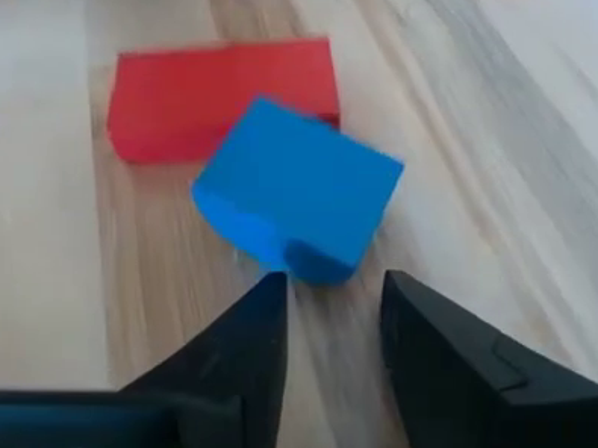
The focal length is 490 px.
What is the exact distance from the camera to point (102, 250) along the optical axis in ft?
0.337

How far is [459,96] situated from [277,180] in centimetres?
6.3

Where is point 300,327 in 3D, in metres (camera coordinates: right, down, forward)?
(0.000, 0.019, 0.093)

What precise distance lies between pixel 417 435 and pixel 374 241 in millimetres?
38

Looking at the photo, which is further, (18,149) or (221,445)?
(18,149)

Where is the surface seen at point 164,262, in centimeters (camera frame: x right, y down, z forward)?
(-2.8, 0.8, 10.1)

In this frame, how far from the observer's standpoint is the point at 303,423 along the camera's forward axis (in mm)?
85

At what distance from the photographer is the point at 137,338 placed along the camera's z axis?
94 mm

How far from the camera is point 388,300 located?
0.319 feet

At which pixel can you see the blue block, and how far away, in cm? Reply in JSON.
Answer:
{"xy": [299, 196], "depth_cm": 8.6}

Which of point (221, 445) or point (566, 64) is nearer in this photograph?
point (221, 445)

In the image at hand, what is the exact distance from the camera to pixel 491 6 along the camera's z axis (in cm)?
13.8

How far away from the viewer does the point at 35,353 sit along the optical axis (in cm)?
9.2

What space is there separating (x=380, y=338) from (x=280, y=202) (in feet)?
0.111

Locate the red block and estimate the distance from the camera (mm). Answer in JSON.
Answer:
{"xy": [223, 94], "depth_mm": 109}

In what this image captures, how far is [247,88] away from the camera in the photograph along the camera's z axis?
10.9 cm

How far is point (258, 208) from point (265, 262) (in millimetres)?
17

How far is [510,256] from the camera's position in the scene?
102 millimetres

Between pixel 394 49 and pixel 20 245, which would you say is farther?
pixel 394 49
